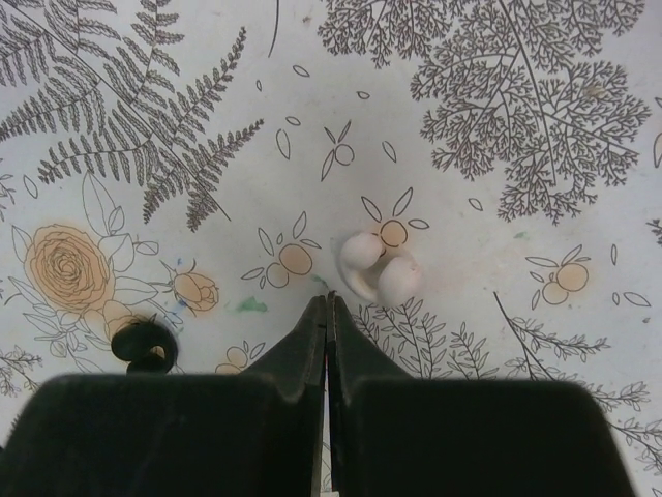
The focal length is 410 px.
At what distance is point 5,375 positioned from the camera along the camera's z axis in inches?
7.62

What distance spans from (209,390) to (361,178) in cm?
11.1

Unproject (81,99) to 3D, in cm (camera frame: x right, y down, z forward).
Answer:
(-9.0, -5.5, 14.5)

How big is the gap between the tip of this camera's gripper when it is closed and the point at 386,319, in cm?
2.2

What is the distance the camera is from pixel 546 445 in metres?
0.031

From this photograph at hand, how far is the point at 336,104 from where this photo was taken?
13.1 cm

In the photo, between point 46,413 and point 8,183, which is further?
point 8,183

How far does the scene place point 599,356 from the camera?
14.1 cm

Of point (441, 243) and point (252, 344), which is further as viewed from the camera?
point (252, 344)

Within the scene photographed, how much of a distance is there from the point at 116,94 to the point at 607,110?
16.0 centimetres

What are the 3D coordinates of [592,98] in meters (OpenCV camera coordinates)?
(0.077, -0.045, 0.118)

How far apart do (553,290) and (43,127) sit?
0.193 m

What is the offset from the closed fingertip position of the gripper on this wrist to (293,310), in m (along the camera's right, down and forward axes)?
(-0.013, 0.003, 0.007)

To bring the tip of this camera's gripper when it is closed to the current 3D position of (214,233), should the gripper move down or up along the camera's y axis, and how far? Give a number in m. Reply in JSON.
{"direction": "up", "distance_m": 0.026}

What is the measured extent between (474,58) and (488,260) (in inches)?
2.51

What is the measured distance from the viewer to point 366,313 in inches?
5.96

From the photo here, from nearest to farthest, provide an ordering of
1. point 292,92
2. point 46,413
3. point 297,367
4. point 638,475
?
point 46,413 → point 297,367 → point 292,92 → point 638,475

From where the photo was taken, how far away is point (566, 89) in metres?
0.118

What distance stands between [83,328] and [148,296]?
0.039 metres

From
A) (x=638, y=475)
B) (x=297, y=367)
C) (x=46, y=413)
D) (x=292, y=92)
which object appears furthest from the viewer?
(x=638, y=475)

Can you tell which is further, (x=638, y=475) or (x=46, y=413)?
(x=638, y=475)

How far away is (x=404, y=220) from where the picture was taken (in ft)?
0.454

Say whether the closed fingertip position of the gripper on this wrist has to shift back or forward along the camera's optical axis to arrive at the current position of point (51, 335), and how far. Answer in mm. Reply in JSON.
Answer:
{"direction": "forward", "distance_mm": 32}

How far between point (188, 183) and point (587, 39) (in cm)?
13.4

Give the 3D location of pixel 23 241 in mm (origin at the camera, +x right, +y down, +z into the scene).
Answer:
(-129, -5, 168)

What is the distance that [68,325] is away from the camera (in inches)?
6.99

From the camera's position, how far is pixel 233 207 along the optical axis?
0.148m
